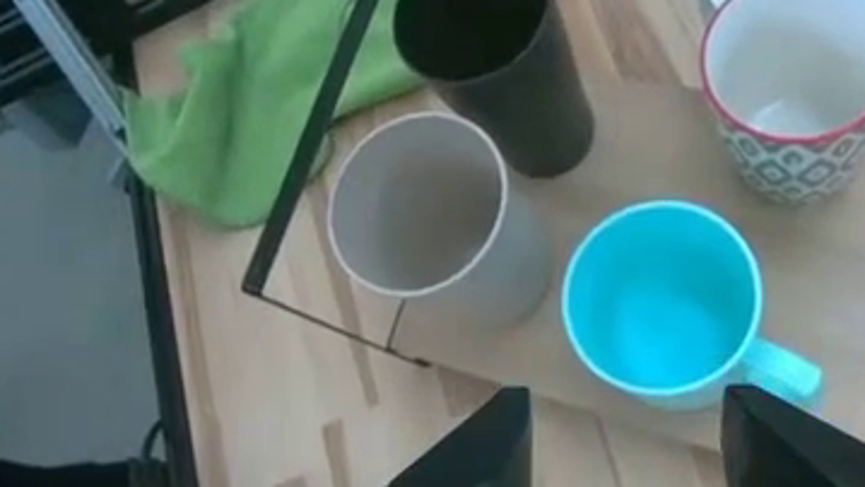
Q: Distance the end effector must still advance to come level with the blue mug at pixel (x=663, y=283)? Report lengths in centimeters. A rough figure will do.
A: 29
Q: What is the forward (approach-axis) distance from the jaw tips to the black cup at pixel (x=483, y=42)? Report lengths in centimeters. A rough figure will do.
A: 33
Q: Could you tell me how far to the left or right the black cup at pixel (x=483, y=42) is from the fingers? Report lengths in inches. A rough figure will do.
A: 2 to the left
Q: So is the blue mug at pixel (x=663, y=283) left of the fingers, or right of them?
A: right
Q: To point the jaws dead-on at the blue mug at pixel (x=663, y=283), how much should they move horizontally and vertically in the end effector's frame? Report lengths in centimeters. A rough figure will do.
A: 5 to the right and 9 down
